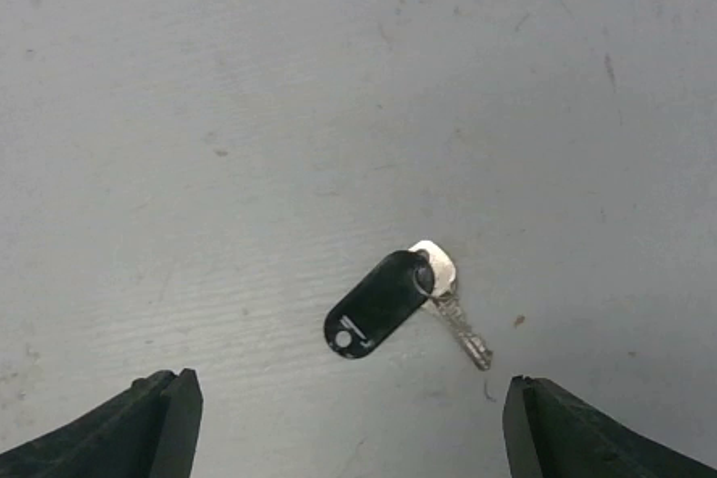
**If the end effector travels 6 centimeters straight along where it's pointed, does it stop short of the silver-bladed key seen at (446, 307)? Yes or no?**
yes

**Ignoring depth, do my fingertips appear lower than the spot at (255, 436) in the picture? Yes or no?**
no

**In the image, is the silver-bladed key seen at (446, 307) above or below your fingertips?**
above

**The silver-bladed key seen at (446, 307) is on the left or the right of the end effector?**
right

